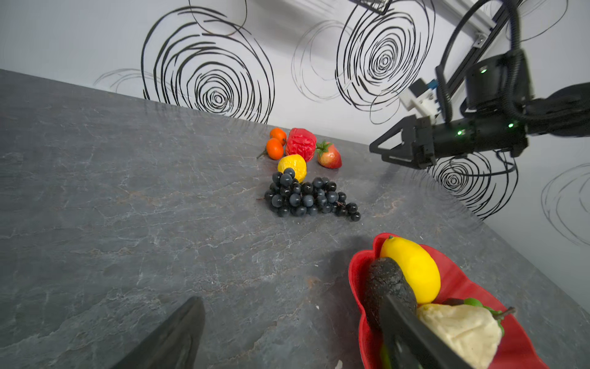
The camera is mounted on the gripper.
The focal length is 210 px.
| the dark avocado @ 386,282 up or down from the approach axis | down |
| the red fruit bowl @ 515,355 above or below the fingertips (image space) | below |
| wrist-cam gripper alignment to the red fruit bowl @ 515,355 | 11 inches to the right / 8 inches down |
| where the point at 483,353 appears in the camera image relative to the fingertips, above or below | below |
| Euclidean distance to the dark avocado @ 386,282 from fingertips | 7 inches |
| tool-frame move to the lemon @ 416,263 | 6 inches to the right / 4 inches down / 5 inches forward |
